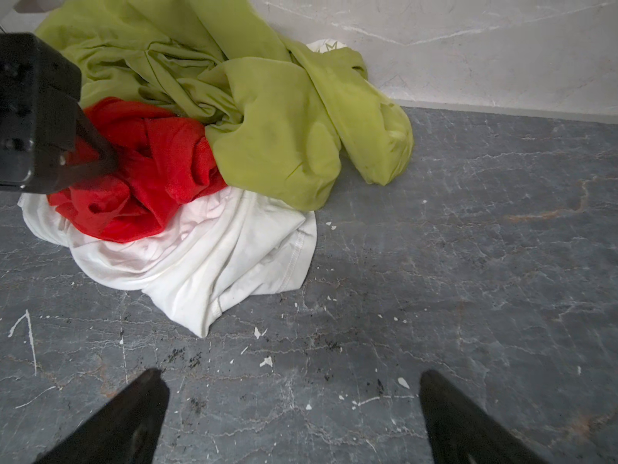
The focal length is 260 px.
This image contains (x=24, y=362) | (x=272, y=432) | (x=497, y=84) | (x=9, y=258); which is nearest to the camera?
(x=272, y=432)

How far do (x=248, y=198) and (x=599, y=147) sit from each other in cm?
41.5

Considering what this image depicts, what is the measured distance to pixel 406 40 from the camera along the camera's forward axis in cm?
35.5

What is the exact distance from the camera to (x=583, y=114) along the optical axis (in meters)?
0.381

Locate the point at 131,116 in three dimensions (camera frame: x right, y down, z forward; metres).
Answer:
(-0.161, -0.099, 0.226)

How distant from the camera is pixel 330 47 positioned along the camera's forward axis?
353mm

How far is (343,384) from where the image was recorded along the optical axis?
21.2 centimetres

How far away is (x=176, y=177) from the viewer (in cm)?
22.1

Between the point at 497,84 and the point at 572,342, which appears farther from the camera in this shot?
the point at 497,84

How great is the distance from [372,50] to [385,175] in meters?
0.219

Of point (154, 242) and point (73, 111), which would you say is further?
point (154, 242)

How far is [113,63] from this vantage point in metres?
0.263

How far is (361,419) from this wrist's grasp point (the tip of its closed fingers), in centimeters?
14.3

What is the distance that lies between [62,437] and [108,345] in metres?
0.066

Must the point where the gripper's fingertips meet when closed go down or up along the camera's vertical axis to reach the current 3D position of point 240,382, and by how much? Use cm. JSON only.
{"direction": "down", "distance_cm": 6.7}

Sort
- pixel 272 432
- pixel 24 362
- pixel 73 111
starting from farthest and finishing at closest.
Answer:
pixel 24 362 > pixel 272 432 > pixel 73 111

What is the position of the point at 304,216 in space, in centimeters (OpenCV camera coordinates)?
(-0.5, -1.4, 26.5)

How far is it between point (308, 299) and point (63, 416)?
0.732 feet

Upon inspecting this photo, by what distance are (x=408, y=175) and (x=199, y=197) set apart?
23.8 cm

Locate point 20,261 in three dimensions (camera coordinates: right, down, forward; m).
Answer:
(-0.329, 0.032, 0.275)

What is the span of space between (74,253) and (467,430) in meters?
0.331

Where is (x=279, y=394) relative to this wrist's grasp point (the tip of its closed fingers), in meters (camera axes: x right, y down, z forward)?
(-0.017, 0.073, 0.114)

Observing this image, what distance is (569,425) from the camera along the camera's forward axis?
0.199 m

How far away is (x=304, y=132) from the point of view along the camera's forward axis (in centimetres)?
24.5

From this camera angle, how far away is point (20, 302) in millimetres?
252

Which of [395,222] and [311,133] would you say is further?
[395,222]

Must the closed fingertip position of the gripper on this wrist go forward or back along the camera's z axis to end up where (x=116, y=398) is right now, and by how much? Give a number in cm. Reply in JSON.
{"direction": "back", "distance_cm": 2.1}
